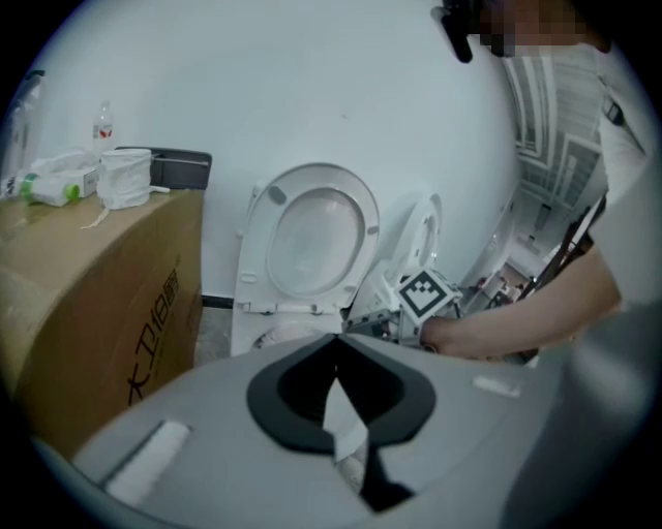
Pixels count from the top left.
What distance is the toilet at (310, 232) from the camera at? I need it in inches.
Somewhere near 14.9 inches.

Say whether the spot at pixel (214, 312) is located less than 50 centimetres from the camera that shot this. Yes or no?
no

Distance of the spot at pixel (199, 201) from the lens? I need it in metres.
0.417 metres or so.

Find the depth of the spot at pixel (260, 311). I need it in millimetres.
Somewhere near 400 millimetres.

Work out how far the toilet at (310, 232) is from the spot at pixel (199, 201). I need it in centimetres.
Around 42.3 centimetres.

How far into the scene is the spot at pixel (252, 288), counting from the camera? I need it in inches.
The camera is 14.4 inches from the spot at pixel (252, 288).

